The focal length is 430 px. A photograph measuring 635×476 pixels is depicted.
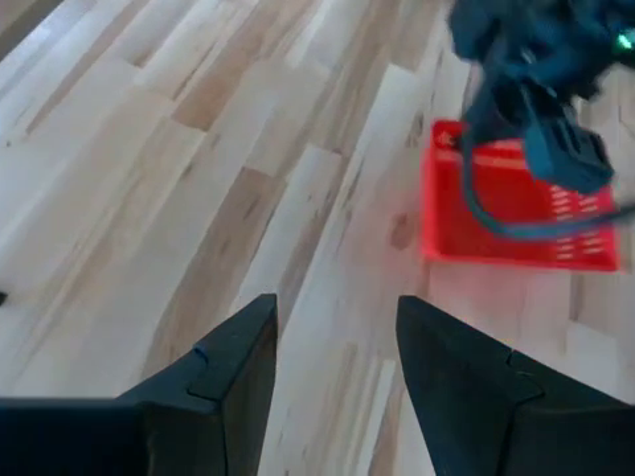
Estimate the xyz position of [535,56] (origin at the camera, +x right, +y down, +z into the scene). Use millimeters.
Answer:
(127, -106, 253)

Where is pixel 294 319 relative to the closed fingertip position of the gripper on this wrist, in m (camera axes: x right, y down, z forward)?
(-0.025, 0.043, 0.222)

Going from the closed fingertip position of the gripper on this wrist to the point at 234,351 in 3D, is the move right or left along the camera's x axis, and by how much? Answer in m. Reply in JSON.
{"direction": "left", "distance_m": 0.021}

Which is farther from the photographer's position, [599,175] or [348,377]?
[348,377]

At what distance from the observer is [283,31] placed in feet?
1.562

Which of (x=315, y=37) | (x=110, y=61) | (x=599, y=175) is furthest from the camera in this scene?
(x=315, y=37)

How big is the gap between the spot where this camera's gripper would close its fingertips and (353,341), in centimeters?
23.1

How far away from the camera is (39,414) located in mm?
33

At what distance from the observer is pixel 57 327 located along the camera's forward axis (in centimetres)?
30.0

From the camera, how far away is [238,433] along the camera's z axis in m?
0.064

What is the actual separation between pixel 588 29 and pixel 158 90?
1.147 ft

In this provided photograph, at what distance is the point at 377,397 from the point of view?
1.035 ft

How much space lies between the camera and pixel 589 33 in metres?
0.231

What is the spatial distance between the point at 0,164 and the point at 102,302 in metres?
0.155

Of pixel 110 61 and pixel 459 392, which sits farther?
pixel 110 61

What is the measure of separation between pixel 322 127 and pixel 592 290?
291 mm

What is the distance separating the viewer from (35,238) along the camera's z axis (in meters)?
0.326

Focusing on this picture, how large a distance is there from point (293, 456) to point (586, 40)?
0.307 m

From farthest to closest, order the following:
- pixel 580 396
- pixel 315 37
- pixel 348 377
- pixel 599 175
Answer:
pixel 315 37 → pixel 348 377 → pixel 599 175 → pixel 580 396

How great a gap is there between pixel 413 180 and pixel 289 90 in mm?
156

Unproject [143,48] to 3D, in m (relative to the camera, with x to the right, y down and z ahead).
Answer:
(-0.177, -0.193, 0.431)

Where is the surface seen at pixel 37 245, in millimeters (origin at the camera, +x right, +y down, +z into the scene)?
(-217, 6, 324)

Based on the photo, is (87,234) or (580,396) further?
(87,234)

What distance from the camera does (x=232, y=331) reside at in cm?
8.1

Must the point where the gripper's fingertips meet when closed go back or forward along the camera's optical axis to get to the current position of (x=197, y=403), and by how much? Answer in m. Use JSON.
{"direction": "back", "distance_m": 0.054}

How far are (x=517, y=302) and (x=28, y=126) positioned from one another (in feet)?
1.491

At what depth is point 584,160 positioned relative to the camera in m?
0.257
